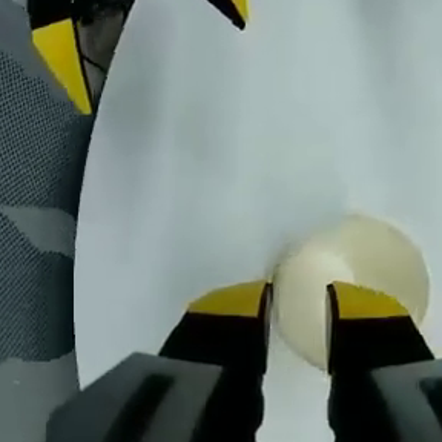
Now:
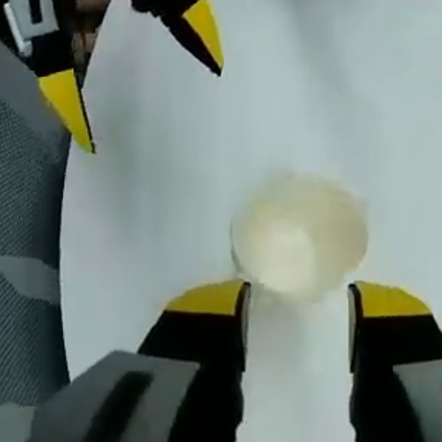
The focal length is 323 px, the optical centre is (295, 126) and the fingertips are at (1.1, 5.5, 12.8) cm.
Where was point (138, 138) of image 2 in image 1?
[167, 110]
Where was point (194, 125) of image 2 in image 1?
[230, 101]
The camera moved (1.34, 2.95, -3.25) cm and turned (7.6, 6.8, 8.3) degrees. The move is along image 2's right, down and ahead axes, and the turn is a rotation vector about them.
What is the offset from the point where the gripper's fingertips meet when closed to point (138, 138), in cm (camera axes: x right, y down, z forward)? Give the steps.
Match in image 1: (167, 110)
Lens distortion: large, but it mostly cancels out here
Without the rotation = (167, 110) rotated by (-7.6, -6.8, -8.3) degrees = (121, 176)
Parallax in y = 176 - 138 = 38 px
Pixels from centre = 176 - 126 = 50 px
Depth = (focal length * move down - pixels from centre * move ahead) / parallax = (323 * 2.95 - 50 * (-3.25)) / 38 = (952.85 - (-162.5)) / 38 = 1115.35 / 38 = 29.4 cm
Right of the camera: about -15.5 cm
Down from the camera: about 1.2 cm
Offset = (right, down, depth) - fingertips = (-15.5, 1.2, 29.4) - (1.1, 5.5, 12.8) = (-16.6, -4.3, 16.6) cm
If I closed now, would that point be between the fingertips? no
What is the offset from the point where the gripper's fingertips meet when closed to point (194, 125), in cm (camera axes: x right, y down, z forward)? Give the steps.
Match in image 1: (230, 101)
Lens distortion: small
Without the rotation = (230, 101) rotated by (-7.6, -6.8, -8.3) degrees = (189, 157)
Parallax in y = 157 - 125 = 32 px
Pixels from centre = 157 - 126 = 31 px
Depth = (focal length * move down - pixels from centre * move ahead) / parallax = (323 * 2.95 - 31 * (-3.25)) / 32 = (952.85 - (-100.75)) / 32 = 1053.6 / 32 = 32.9 cm
Right of the camera: about -10.7 cm
Down from the camera: about -0.2 cm
Offset = (right, down, depth) - fingertips = (-10.7, -0.2, 32.9) - (1.1, 5.5, 12.8) = (-11.8, -5.7, 20.1) cm
If I closed now, would that point be between the fingertips? no
